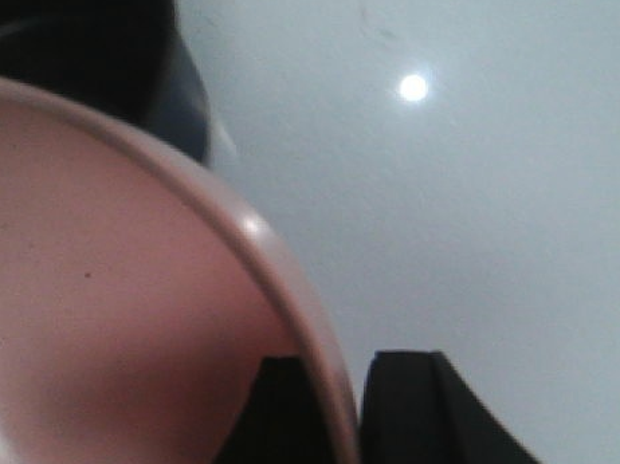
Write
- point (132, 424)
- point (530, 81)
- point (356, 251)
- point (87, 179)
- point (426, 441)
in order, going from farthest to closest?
point (530, 81) > point (356, 251) > point (132, 424) > point (87, 179) > point (426, 441)

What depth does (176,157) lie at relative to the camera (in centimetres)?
13.4

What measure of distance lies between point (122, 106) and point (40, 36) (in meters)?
0.062

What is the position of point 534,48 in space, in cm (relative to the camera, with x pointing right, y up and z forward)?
(11.3, 9.2, 32.7)

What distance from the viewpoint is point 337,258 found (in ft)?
0.989

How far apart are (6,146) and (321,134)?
0.205m

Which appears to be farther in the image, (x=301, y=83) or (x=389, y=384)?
(x=301, y=83)

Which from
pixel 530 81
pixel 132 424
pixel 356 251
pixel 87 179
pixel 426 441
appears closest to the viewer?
pixel 426 441

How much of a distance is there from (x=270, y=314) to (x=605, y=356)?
194 millimetres

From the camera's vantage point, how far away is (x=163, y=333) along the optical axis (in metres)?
0.147

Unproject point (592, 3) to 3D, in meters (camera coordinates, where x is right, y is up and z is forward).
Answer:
(0.144, 0.117, 0.333)

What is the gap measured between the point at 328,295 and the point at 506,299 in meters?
0.079

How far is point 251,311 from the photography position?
0.463ft

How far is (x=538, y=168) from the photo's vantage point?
1.008ft

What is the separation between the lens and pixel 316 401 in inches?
3.94

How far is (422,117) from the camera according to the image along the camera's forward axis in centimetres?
32.0

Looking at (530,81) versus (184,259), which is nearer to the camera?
(184,259)

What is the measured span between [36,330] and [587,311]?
0.225 meters

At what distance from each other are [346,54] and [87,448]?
0.781ft

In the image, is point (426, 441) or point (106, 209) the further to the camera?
point (106, 209)

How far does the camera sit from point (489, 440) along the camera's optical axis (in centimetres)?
8.5

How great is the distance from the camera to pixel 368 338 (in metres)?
0.289

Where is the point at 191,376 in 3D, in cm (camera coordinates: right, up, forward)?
(-2.6, -3.2, 14.9)
